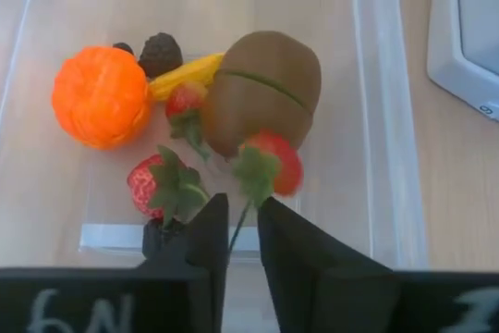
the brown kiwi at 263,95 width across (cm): 4.8
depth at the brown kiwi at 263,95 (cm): 12.4
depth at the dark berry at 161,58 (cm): 15.9
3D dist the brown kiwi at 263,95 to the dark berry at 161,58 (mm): 66
